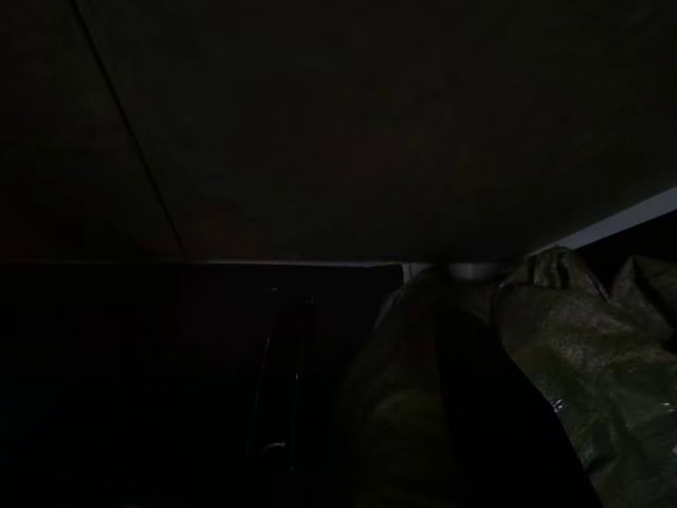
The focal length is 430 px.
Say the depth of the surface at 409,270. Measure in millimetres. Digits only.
747

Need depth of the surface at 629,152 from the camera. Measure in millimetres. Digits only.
358

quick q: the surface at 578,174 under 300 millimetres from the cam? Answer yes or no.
No

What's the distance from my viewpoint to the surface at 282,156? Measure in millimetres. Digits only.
333

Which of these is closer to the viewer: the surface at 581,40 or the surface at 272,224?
surface at 581,40

